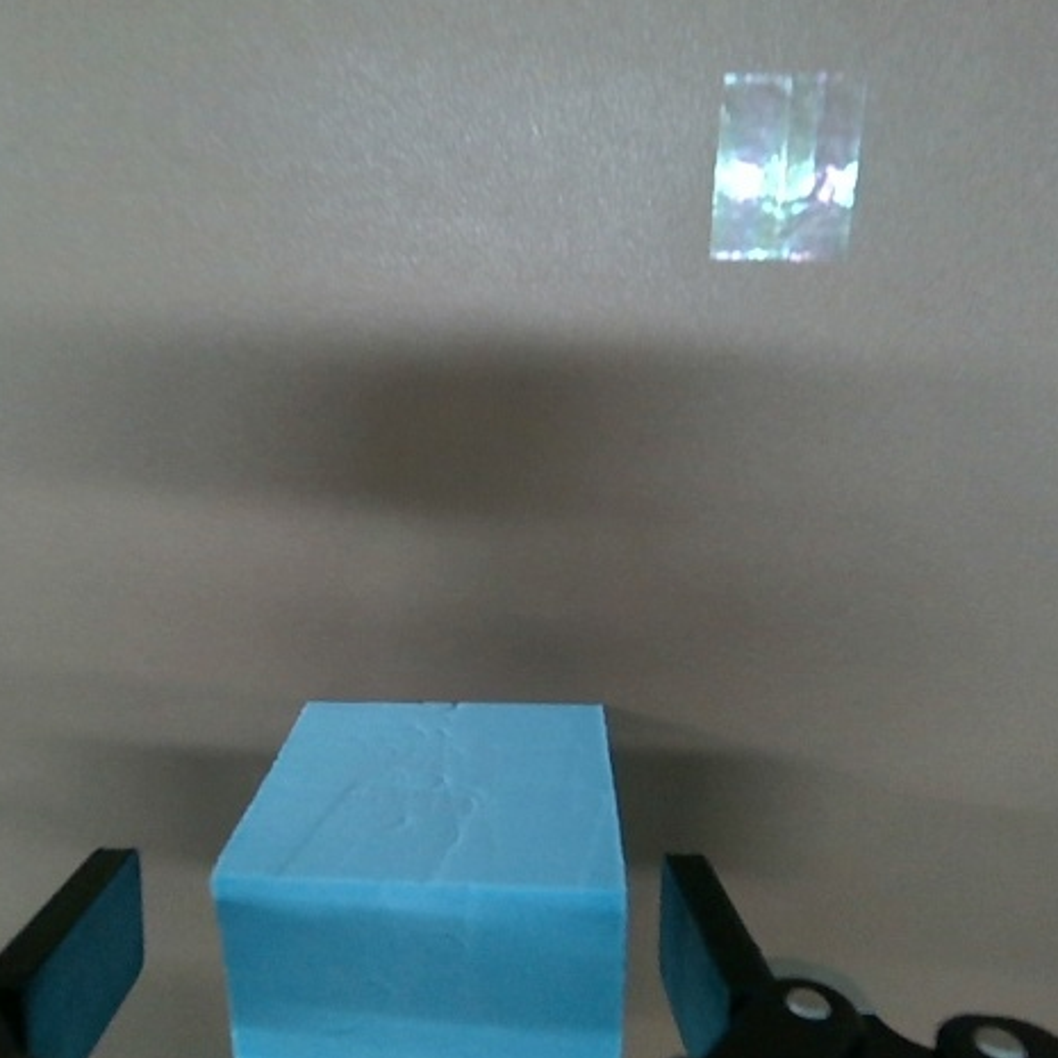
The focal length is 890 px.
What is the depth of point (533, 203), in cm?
16.2
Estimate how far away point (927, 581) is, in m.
0.18
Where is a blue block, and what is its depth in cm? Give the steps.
Location: (419, 879)
Edge pixels: (212, 888), (624, 888)
Span in pixels = 624 - 212 = 412 px
Actual span ≈ 6.3 cm
Depth = focal length × actual span / span in pixels = 890 × 6.3 / 412 = 13.6 cm
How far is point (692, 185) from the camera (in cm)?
16.0
